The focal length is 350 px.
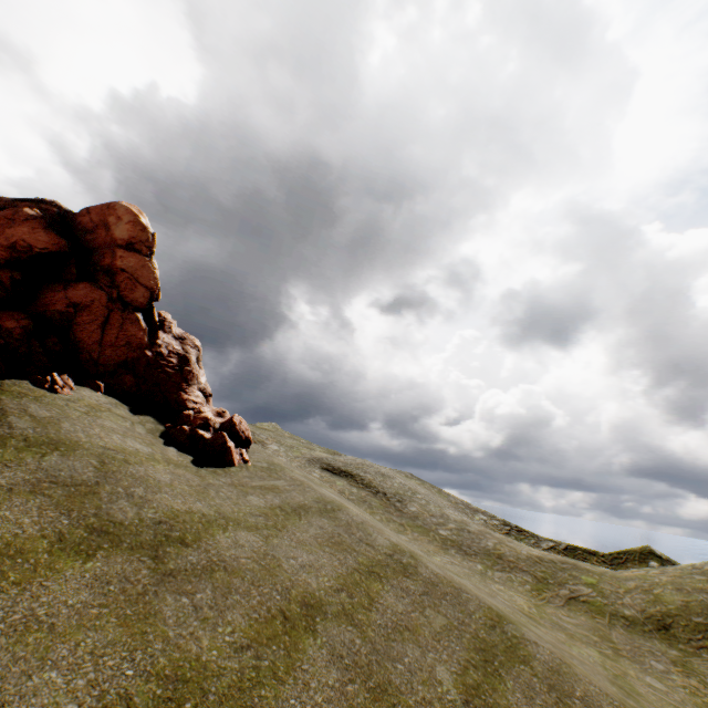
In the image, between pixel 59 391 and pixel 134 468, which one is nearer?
pixel 134 468

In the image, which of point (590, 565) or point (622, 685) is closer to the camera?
point (622, 685)

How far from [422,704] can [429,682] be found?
59 cm

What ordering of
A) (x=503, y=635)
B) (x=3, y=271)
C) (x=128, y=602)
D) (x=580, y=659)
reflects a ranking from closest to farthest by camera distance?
(x=128, y=602), (x=503, y=635), (x=580, y=659), (x=3, y=271)

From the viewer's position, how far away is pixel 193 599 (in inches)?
253

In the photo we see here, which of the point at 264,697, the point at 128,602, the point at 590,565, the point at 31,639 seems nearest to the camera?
the point at 31,639

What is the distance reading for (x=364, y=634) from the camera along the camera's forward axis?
7.43 m

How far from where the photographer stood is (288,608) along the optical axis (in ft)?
23.6

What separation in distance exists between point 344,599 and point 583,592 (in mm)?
21831

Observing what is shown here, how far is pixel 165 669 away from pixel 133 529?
9.91 feet

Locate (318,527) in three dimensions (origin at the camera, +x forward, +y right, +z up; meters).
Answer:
(11.16, -1.13, -5.46)

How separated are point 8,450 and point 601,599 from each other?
29191mm

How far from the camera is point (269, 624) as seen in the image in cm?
666

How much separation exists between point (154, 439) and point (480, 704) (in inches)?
461

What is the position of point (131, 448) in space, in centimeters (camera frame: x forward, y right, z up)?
(1047, -659, -280)

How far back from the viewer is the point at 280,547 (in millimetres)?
9188

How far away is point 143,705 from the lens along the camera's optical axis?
15.0 feet

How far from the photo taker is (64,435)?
9.24 metres

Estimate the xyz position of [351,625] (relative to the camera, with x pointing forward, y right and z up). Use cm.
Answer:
(751, -6, -576)

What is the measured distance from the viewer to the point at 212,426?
47.7 ft

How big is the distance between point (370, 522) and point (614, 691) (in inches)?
310

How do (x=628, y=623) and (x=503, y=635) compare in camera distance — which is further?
(x=628, y=623)

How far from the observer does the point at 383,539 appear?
11.8 metres
